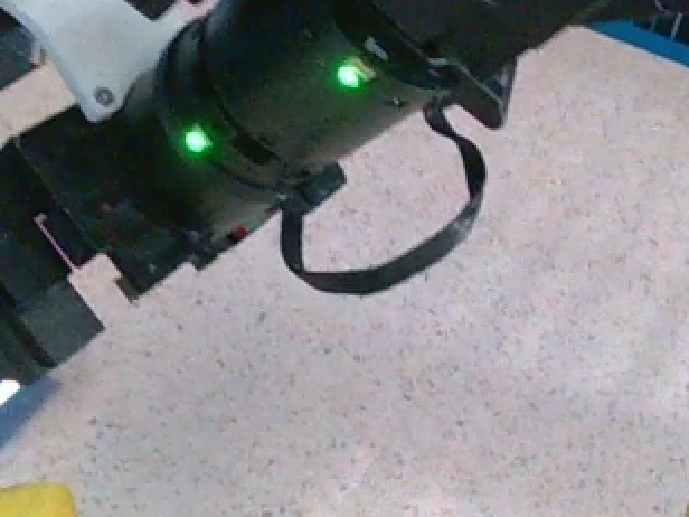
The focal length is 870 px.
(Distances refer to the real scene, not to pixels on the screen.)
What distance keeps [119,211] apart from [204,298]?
10.03 inches

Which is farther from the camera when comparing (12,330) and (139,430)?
(139,430)

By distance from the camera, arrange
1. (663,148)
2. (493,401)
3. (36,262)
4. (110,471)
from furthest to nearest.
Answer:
1. (663,148)
2. (493,401)
3. (110,471)
4. (36,262)

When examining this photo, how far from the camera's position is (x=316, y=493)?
0.438 metres

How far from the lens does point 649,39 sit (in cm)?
71.8

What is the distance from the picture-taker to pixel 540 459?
0.453 metres

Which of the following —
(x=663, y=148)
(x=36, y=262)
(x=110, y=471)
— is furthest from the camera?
(x=663, y=148)

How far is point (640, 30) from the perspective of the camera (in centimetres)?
72.6

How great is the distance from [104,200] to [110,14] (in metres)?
0.062

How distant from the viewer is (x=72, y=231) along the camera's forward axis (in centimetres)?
26.2

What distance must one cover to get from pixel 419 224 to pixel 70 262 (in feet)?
1.061

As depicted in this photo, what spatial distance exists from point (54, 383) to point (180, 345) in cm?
6.9

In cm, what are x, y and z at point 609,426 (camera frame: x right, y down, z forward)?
(14.2, 9.0, 46.7)

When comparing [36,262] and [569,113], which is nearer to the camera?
[36,262]

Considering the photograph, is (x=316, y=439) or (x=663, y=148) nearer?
(x=316, y=439)

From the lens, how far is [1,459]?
1.456 feet

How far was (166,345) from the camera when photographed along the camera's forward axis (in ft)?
1.619

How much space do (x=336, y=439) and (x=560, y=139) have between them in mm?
291

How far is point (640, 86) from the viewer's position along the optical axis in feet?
2.194

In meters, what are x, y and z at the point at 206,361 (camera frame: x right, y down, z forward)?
(-0.076, 0.056, 0.487)

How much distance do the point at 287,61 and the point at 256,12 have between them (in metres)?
0.016

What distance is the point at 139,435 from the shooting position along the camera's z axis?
0.456m

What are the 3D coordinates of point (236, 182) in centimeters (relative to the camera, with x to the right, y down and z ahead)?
(-3.1, -2.2, 25.2)
